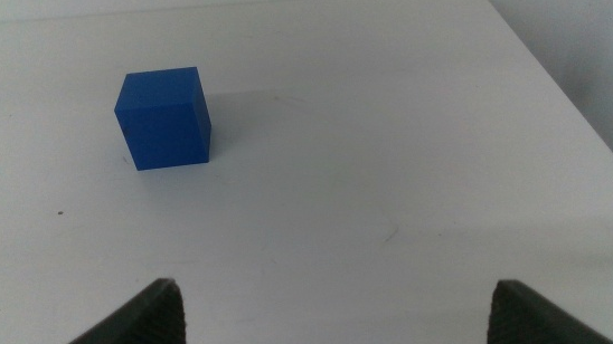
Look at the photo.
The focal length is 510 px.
- depth from camera for the blue cube near (163, 118)
- Approximately 34.2 cm
- Between the blue cube near (163, 118) and the point at (135, 283), how far is it?
- Approximately 11.2 cm
- Depth reading at the point at (230, 311)?
- Approximately 27.1 cm
